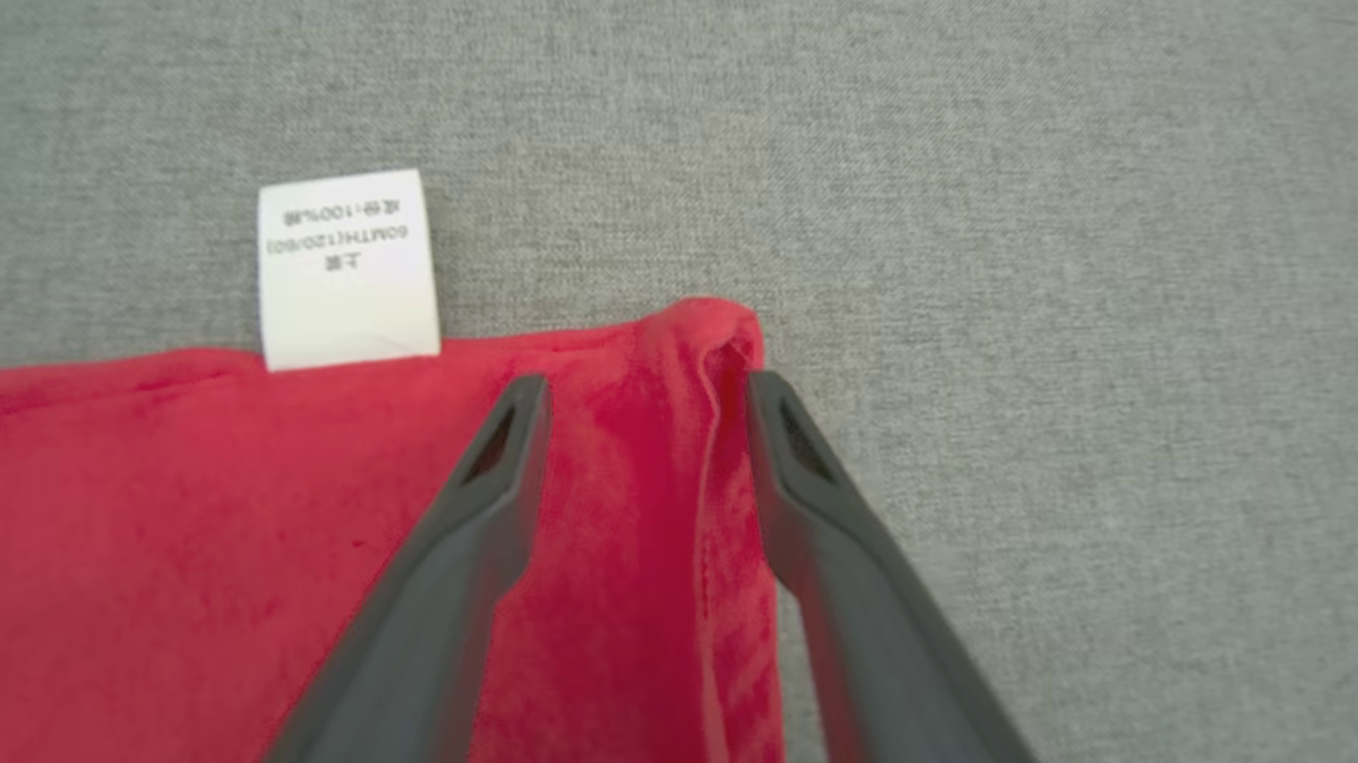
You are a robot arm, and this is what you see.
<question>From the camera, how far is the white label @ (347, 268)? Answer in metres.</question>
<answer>0.107 m</answer>
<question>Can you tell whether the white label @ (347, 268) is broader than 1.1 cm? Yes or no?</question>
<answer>yes</answer>
